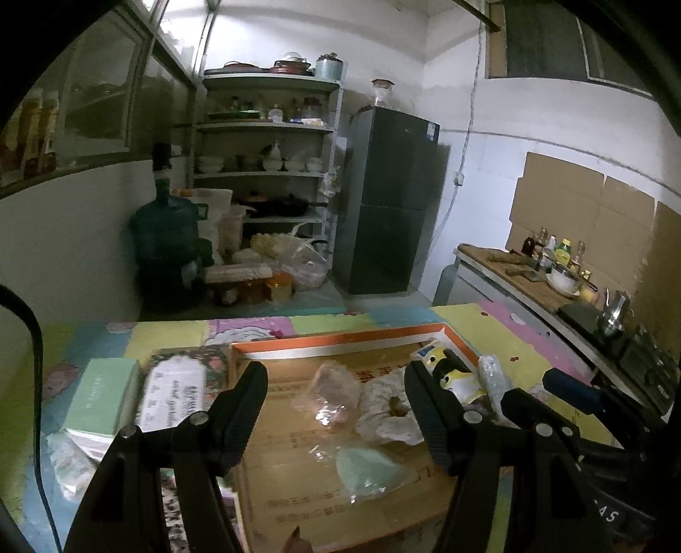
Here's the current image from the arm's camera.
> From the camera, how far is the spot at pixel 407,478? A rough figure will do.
Approx. 0.15 meters.
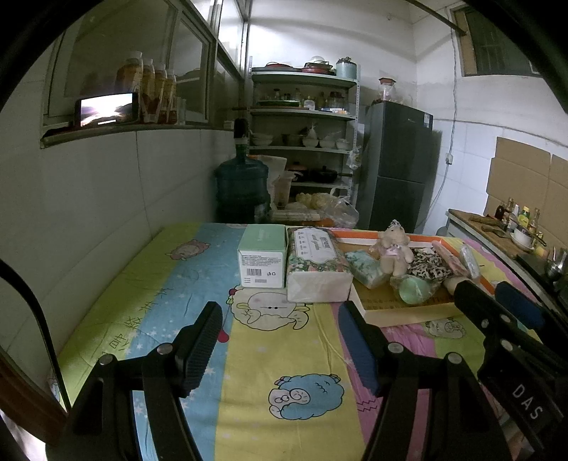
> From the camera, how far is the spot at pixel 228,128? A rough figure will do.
Approx. 1.28 meters.
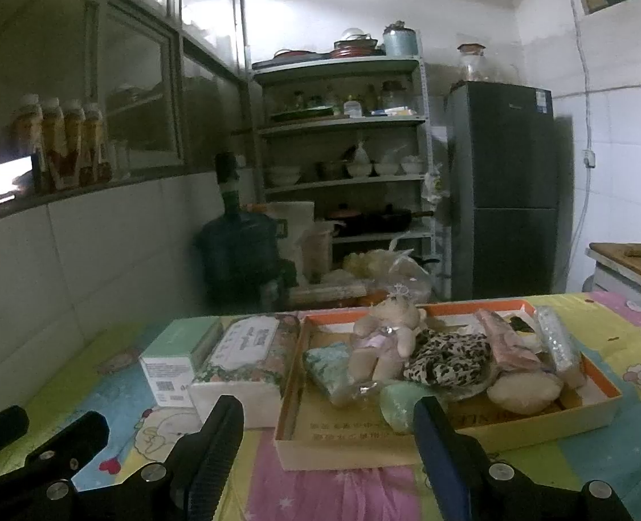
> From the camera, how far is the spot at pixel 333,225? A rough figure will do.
Approx. 1.59 meters.
